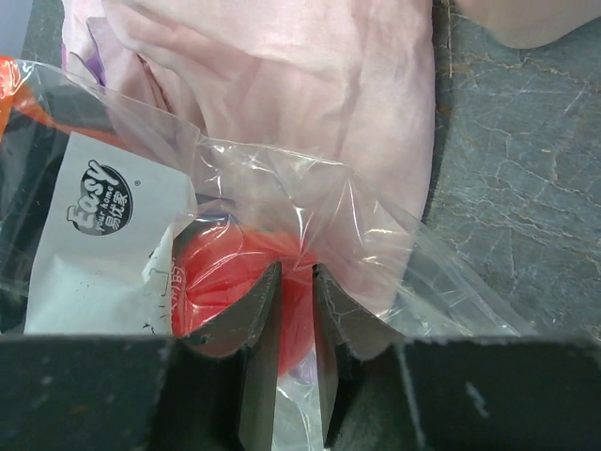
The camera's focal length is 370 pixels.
Tell me the sideways distance I'd have to cover to line up with the pink cloth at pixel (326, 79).
=> 1.4 cm to the right
Tell me the sideways distance I'd have to cover to line up with the red fake fruit.
=> 3.0 cm to the left
How far is the pink cloth in front of your fingers, counting only the gripper's forward direction?
=> 7.3 cm
Distance the end effector must still advance to come level with the red fake fruit?
=> 0.8 cm
